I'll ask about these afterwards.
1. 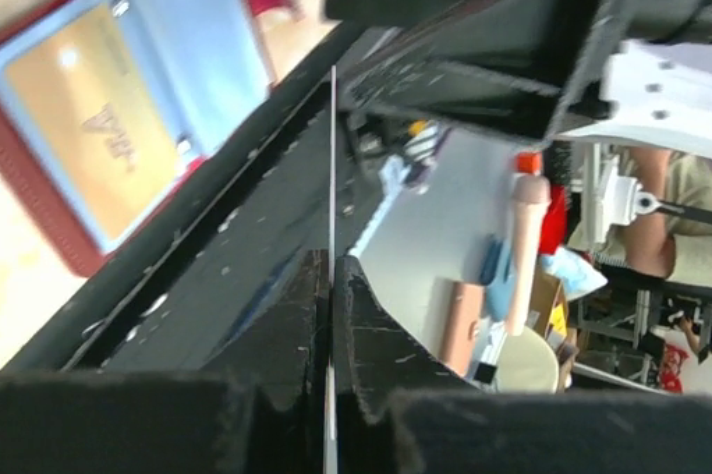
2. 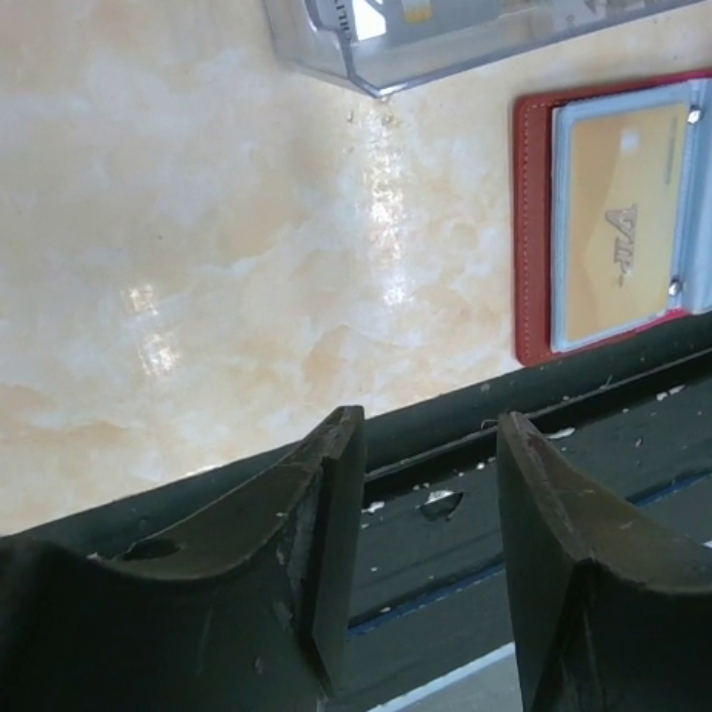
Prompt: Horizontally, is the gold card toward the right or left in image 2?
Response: Right

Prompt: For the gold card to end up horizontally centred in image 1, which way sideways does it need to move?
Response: Right

